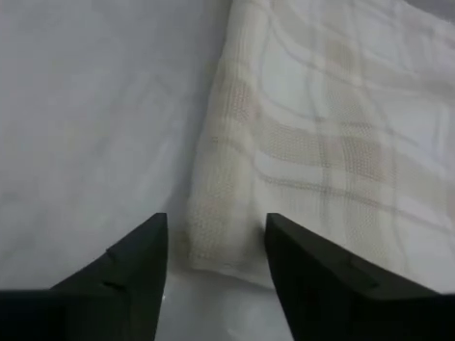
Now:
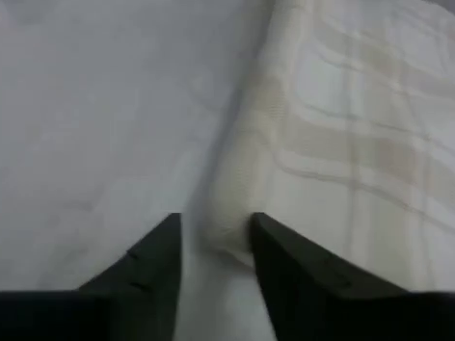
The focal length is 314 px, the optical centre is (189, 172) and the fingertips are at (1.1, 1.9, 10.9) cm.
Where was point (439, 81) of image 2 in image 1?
[395, 72]
